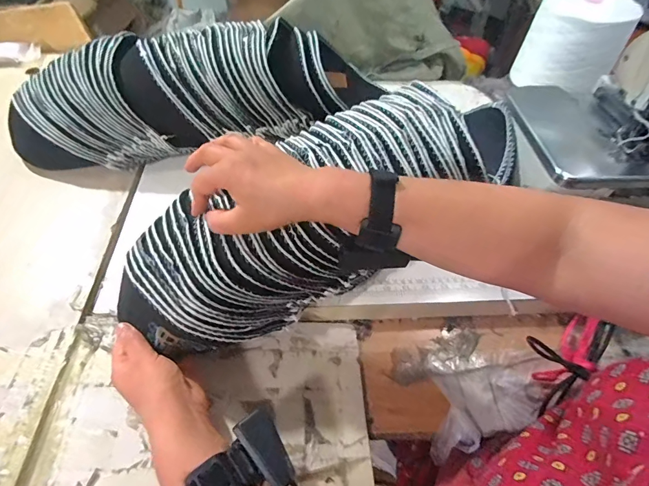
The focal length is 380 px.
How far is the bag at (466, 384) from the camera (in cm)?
46.2
